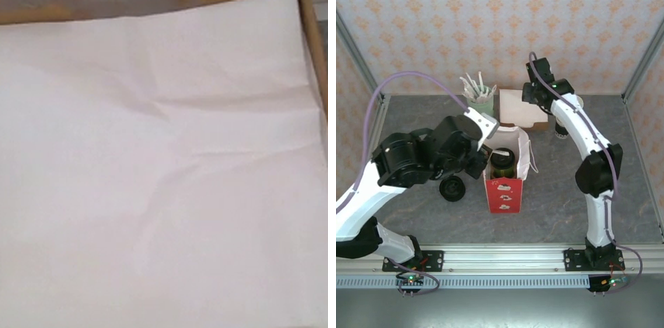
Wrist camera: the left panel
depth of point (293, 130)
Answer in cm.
29.6 cm.
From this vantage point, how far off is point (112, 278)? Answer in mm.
281 mm.
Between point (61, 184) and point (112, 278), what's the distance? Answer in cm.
5.9 cm.
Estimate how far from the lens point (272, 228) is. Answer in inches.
10.9 in.
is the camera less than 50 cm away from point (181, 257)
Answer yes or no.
Yes.
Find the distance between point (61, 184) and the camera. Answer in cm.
29.9 cm.
